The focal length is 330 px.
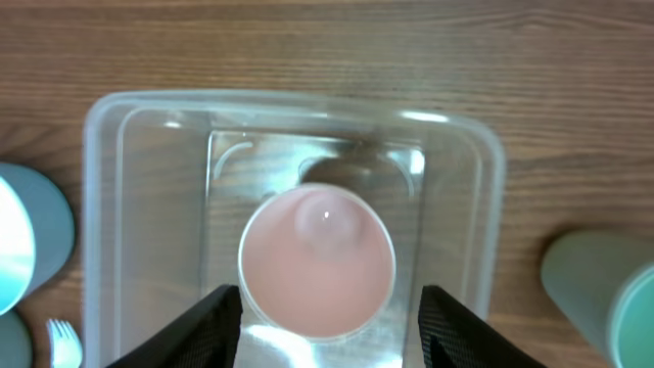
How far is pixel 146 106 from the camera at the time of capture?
0.151 meters

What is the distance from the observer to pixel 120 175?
0.165 m

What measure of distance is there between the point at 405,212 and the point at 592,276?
0.109 metres

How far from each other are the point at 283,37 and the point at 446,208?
0.549ft

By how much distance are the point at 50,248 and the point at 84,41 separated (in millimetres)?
158

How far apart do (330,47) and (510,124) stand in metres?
0.134

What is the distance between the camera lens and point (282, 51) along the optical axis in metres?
0.236

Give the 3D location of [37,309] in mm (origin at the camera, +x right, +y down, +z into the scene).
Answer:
(-247, 109, 283)

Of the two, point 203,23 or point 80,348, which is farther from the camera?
point 80,348

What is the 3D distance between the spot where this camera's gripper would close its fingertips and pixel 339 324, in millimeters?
66

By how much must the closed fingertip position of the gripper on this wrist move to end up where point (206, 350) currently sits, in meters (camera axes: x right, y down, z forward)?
(-0.027, 0.004, -0.019)

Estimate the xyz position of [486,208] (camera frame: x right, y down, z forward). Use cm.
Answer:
(11.0, 1.7, 22.4)

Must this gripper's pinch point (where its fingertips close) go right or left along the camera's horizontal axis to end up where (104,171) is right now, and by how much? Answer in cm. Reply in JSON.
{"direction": "left", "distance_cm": 10.5}

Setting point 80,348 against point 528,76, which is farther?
point 80,348

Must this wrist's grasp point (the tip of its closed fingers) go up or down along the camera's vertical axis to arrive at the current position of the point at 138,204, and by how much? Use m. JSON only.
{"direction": "up", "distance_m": 0.023}

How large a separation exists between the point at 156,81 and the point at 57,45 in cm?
8.6

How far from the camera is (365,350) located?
254 millimetres

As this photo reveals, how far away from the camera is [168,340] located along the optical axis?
0.206 feet

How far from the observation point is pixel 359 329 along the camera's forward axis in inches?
5.83

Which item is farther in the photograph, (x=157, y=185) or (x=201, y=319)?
(x=157, y=185)

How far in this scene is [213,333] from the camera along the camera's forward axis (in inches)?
3.06

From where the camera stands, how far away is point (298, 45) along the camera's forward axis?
0.768 ft

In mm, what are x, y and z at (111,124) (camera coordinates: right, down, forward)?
(-100, -27, 155)

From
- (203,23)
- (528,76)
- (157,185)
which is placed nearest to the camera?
(157,185)

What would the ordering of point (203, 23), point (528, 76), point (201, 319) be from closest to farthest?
1. point (201, 319)
2. point (528, 76)
3. point (203, 23)

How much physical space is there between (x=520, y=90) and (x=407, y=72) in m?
0.077

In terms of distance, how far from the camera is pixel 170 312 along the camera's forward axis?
0.730 ft
